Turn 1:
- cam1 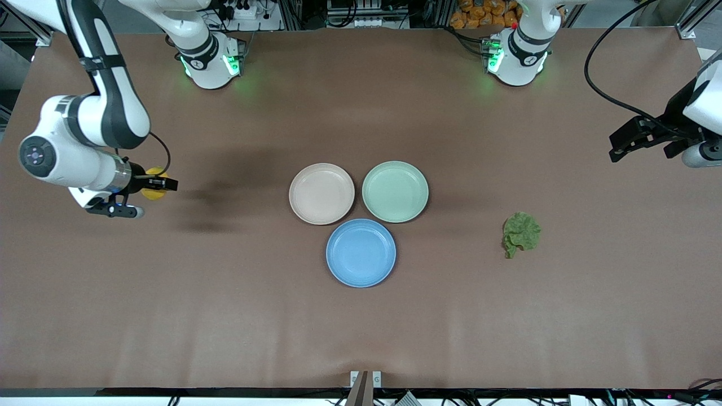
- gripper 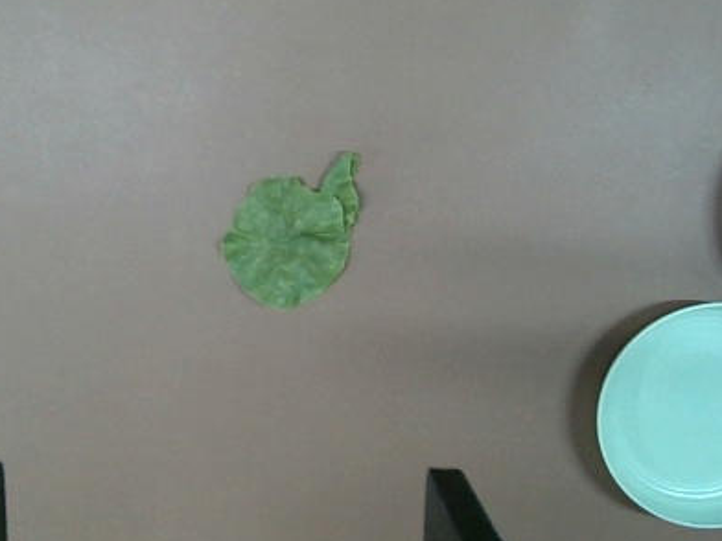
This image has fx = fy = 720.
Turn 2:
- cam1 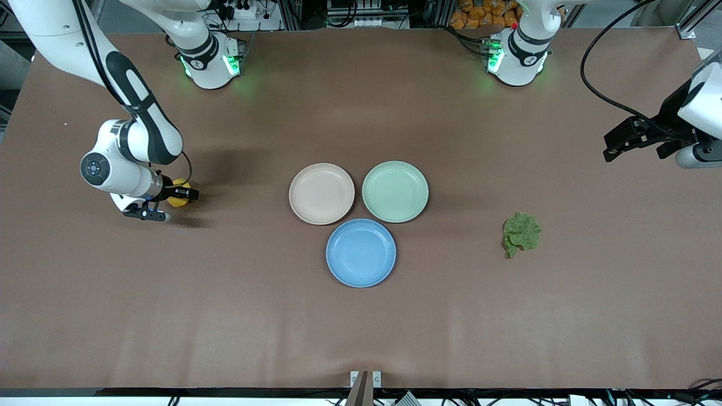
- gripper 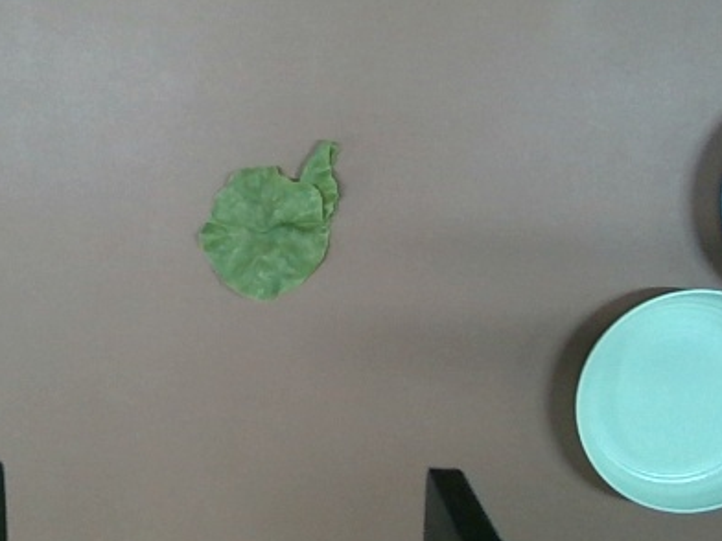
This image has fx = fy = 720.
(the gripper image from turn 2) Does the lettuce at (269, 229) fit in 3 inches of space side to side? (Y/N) N
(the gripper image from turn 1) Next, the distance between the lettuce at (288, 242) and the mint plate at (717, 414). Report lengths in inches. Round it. 16 inches
